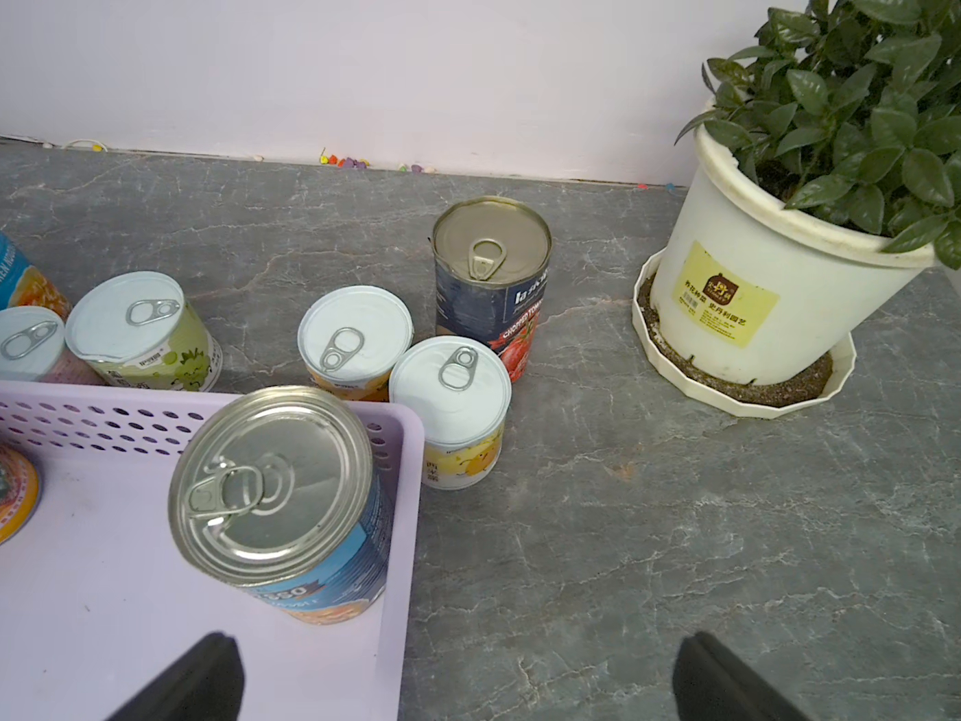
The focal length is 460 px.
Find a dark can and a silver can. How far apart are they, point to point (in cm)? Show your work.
Dark can: pixel (488, 235), depth ≈ 28.6 cm
Silver can: pixel (278, 507), depth ≈ 19.4 cm
Gap across the image ≈ 16.7 cm
Depth gap = 28.6 - 19.4 = 9.2 cm
Distance = √(gap across the image² + depth gap²) = √(16.7² + 9.2²) = 19.1 cm
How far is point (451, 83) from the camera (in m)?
0.429
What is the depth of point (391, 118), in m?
0.460
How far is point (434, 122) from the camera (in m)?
0.459
